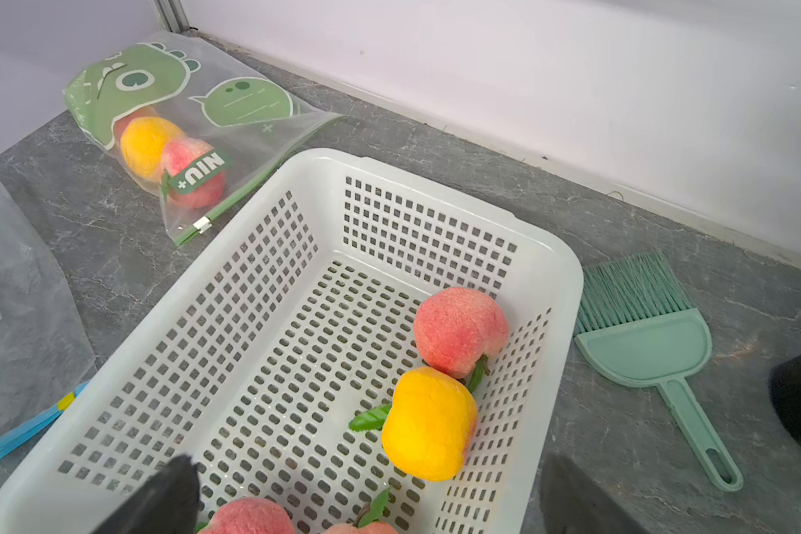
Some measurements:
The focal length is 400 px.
**Question:** If the pink peach at column 460, row 328 were moved farther out on its current side of the gripper, which way would it go in the image, left or right?
**Answer:** right

**Question:** If a banner gradually covered the image from the top down, which of the pink peach at column 460, row 328 or the yellow peach at column 428, row 424 would be hidden first?
**Answer:** the pink peach

